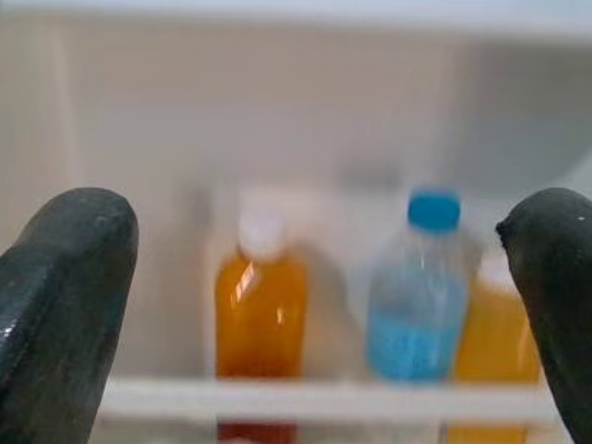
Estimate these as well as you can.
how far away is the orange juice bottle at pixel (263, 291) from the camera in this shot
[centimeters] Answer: 33.7
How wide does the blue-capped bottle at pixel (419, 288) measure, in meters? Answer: 0.059
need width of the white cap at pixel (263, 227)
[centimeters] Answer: 2.7
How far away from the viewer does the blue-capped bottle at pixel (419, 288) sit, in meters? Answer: 0.330
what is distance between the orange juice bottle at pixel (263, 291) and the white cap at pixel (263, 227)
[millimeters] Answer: 39
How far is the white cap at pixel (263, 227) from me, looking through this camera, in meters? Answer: 0.330
